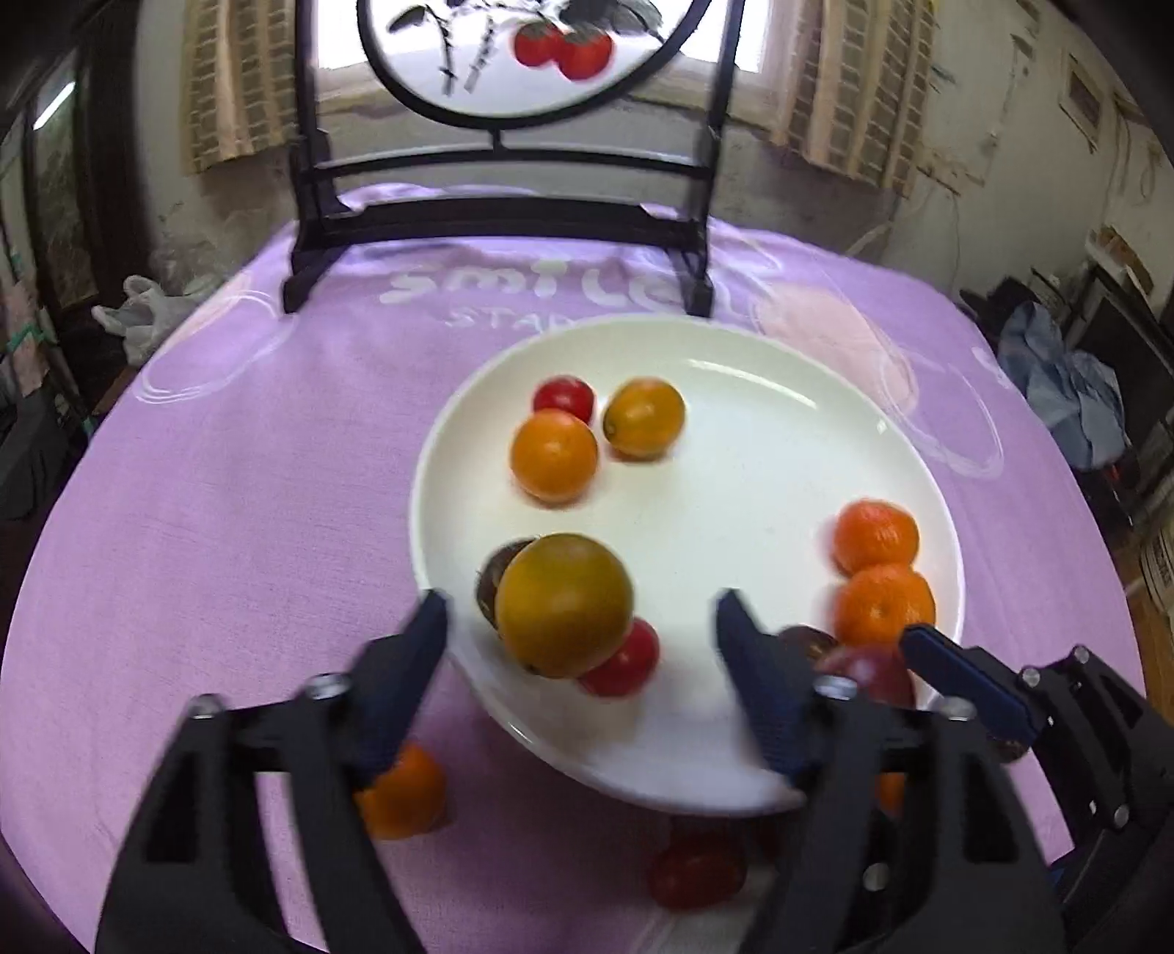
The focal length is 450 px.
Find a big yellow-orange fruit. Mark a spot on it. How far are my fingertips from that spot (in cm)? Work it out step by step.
Where the fingertips would meet: at (579, 601), depth ≈ 13.1 cm
Big yellow-orange fruit: at (564, 594), depth ≈ 10.9 cm
Forward = object depth - fingertip depth = 10.9 - 13.1 = -2.2 cm
Right of the fingertips ≈ -0.4 cm
Down from the fingertips ≈ -0.7 cm
Distance = √(forward² + right² + down²) = √((-2.2)² + (-0.4)² + (-0.7)²) = 2.3 cm
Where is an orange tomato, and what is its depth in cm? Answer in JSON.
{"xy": [405, 800], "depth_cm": 10.2}
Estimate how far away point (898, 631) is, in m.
0.130
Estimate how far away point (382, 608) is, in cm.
16.5
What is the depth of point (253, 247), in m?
0.816
